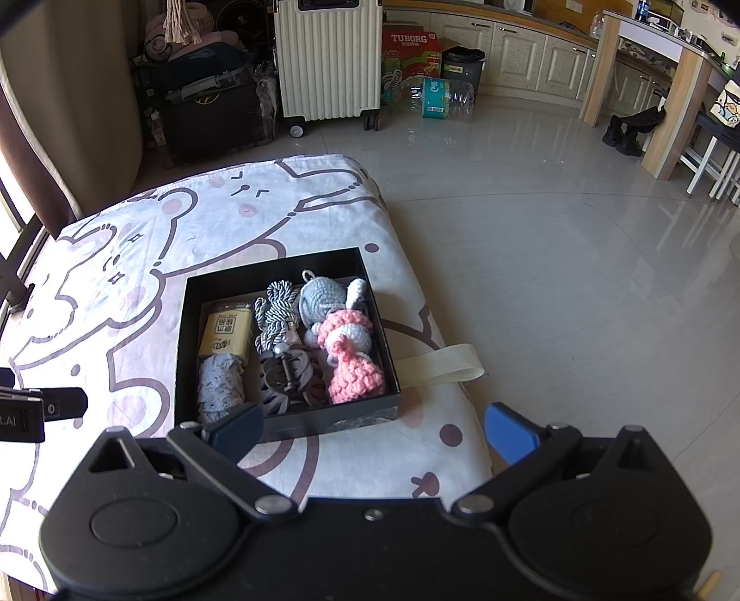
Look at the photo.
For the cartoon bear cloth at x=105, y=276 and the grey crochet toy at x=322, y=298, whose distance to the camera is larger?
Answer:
the cartoon bear cloth
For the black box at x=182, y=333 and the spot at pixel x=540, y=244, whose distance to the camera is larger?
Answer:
the spot at pixel x=540, y=244
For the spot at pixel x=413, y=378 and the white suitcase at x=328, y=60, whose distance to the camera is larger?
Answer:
the white suitcase at x=328, y=60
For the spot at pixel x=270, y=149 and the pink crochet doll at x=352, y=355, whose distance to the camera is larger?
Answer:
the spot at pixel x=270, y=149
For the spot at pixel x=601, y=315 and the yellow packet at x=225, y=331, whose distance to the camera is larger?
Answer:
the spot at pixel x=601, y=315
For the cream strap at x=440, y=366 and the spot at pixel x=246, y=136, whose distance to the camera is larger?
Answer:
the spot at pixel x=246, y=136
